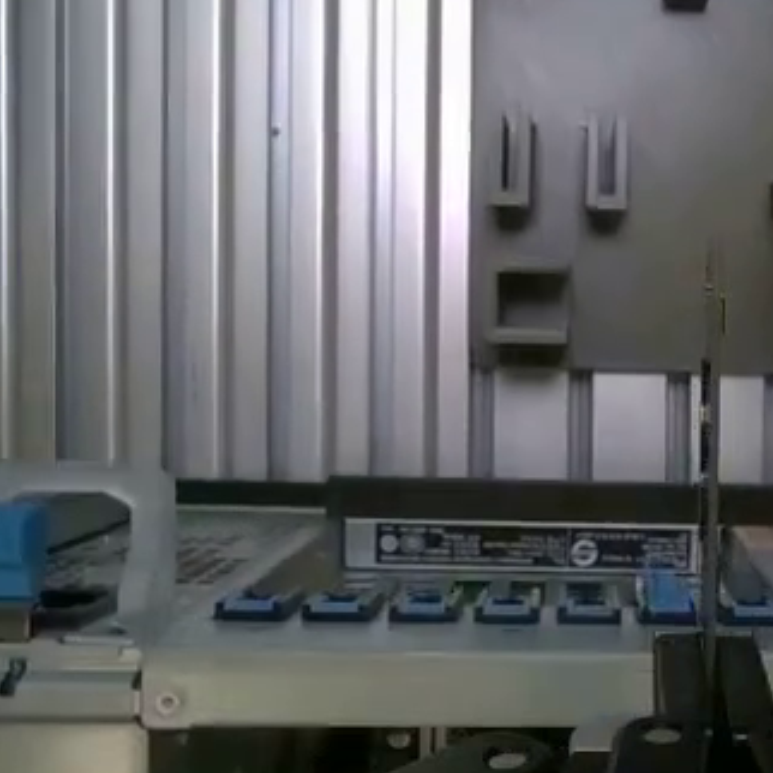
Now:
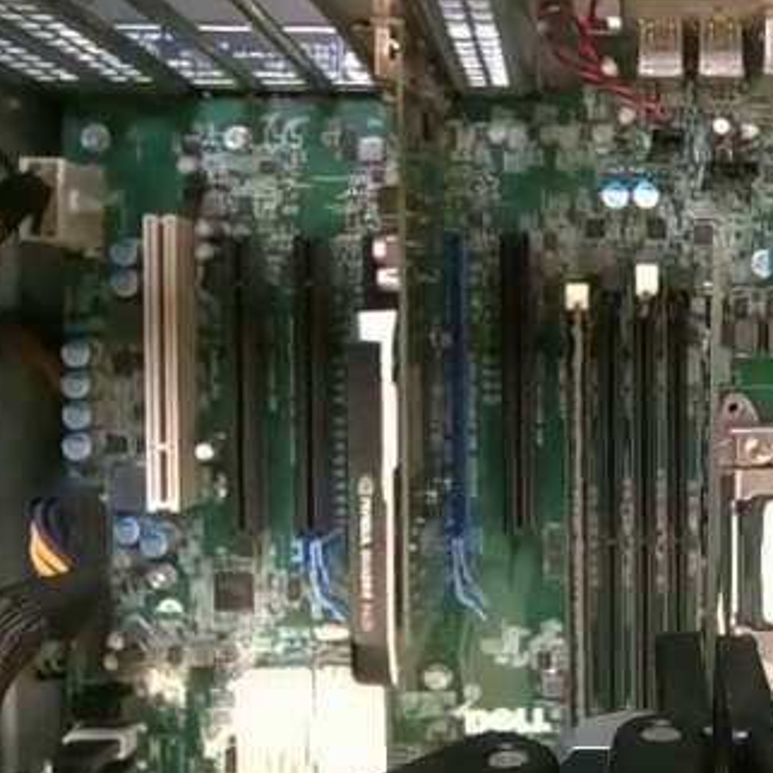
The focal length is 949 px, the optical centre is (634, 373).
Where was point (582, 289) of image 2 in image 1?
hidden
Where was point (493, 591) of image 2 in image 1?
out of view
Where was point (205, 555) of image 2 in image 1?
out of view
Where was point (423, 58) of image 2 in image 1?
hidden
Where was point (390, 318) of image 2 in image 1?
out of view
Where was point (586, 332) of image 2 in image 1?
out of view
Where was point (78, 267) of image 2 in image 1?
hidden
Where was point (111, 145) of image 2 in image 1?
hidden
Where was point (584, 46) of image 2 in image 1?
out of view
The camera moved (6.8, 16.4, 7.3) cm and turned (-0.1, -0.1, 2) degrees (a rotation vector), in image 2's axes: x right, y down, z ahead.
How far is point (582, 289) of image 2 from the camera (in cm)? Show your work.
In image 1: hidden, so can't triangulate
Depth by eye ≈ 27.1 cm
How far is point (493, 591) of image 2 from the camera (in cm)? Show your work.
In image 1: out of view, so can't triangulate
Depth by eye ≈ 29.3 cm
